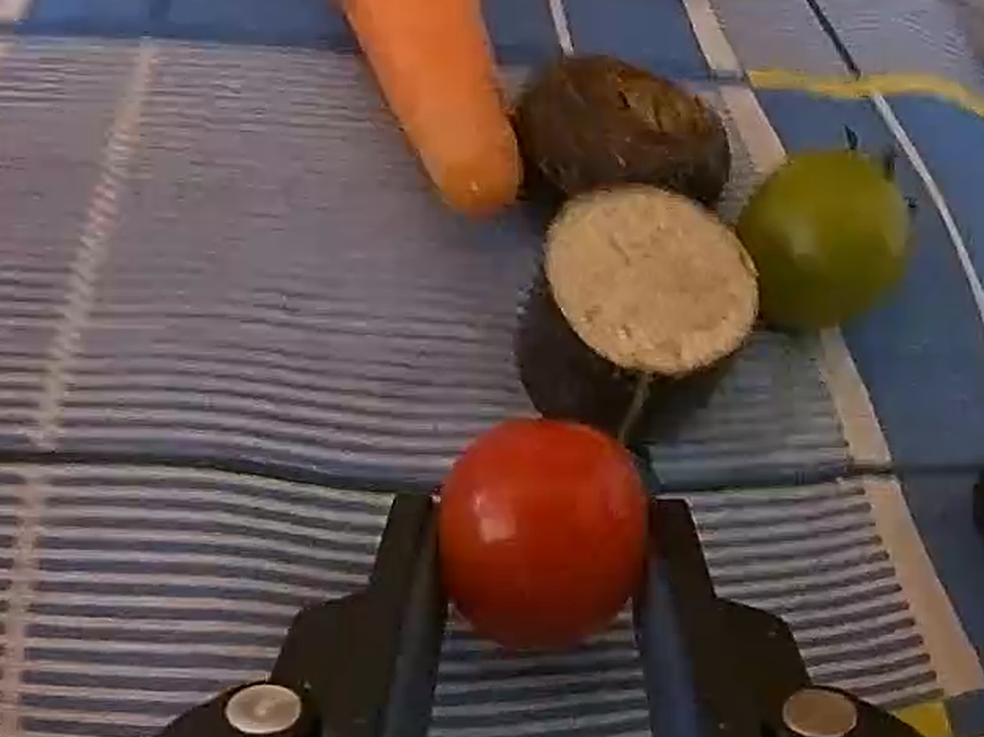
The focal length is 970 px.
1. Suppose the picture is reflected across a vertical line. Would the green tomato at pixel x=826, y=222 then sit to the right or left of the red tomato at pixel x=538, y=506?
A) left
B) right
A) left
2. Taking min over x of the image's centre point and the green tomato at pixel x=826, y=222, which would be picked, the centre or the object?
A) the centre
B) the object
A) the centre
3. With only the camera's flash as light, would the green tomato at pixel x=826, y=222 receive more flash light than the red tomato at pixel x=538, y=506?
A) yes
B) no
B) no
